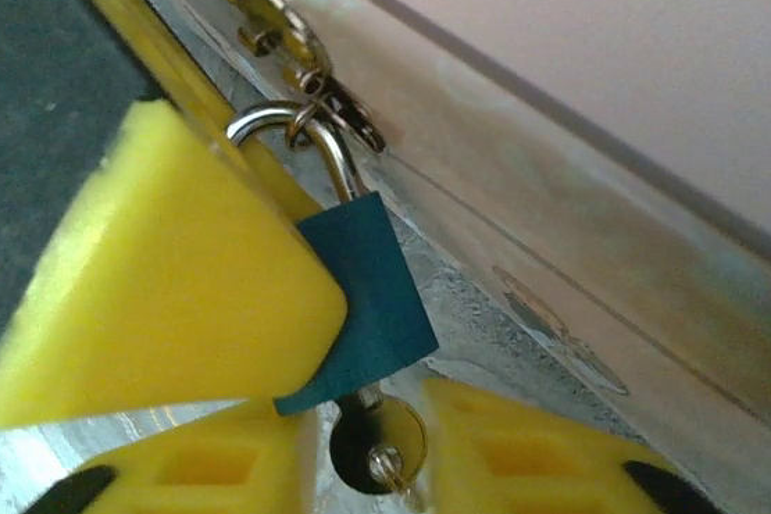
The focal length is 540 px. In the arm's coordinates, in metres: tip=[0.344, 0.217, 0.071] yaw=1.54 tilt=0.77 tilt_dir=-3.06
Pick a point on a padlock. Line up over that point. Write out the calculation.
Padlock: at (361, 285)
Where the gripper would land: (369, 407)
Error right in the image ≈ 0.003 m
Error up in the image ≈ 0.016 m
Image right, in the arm's axes = (cos(yaw), sin(yaw)) = (cos(1.54), sin(1.54)) = (0.031, 1.000)
Image up, in the arm's axes = (-sin(yaw), cos(yaw)) = (-1.000, 0.031)
Move = error right × image right + error up × image up = 0.003 × (0.031, 1.000) + 0.016 × (-1.000, 0.031) = (-0.016, 0.003) m
Goal = tip + move = (0.344, 0.217) + (-0.016, 0.003) = (0.328, 0.220) m
Length of the move = √((-0.016)² + 0.003²) = 0.016 m
Lined up already (within 0.02 m)? 0.016 < 0.02, so yes
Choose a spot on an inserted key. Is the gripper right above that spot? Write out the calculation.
Inserted key: at (377, 441)
Where the gripper would land: (369, 407)
Error right in the image ≈ 0.002 m
Error up in the image ≈ -0.005 m
Image right, in the arm's axes = (cos(yaw), sin(yaw)) = (cos(1.54), sin(1.54)) = (0.031, 1.000)
Image up, in the arm's axes = (-sin(yaw), cos(yaw)) = (-1.000, 0.031)
Move = error right × image right + error up × image up = 0.002 × (0.031, 1.000) + (-0.005) × (-1.000, 0.031) = (0.005, 0.002) m
Goal = tip + move = (0.344, 0.217) + (0.005, 0.002) = (0.349, 0.219) m
Length of the move = √(0.005² + 0.002²) = 0.005 m
Lined up (within 0.02 m)? 0.005 < 0.02, so yes
